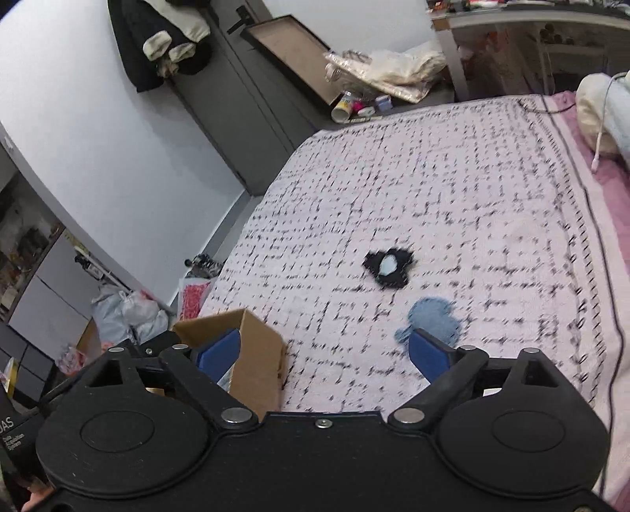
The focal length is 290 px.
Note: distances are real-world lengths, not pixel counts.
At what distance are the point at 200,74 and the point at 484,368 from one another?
5.405 ft

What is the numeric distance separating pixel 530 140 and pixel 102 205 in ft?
4.989

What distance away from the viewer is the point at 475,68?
2.244 ft

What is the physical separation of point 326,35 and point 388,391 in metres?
1.223

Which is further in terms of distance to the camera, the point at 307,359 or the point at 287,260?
the point at 287,260

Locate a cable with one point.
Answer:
[602, 114]

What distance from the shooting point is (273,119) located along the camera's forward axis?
1344 millimetres

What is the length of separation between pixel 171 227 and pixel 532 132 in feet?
5.000

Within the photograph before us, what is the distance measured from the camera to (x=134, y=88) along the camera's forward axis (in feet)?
3.557

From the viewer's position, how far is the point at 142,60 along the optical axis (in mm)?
923

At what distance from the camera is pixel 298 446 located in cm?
4.8

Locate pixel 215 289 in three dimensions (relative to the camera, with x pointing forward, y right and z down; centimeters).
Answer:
(55.1, -21.3, 5.7)

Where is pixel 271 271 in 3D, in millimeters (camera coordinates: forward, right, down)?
(509, -91, 20)

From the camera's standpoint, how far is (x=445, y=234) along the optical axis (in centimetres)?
36.7

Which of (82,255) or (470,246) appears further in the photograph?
(82,255)

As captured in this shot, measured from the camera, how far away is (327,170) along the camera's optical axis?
0.638 meters

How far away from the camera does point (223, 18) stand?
0.925m

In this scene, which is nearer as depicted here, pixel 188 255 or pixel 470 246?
pixel 470 246
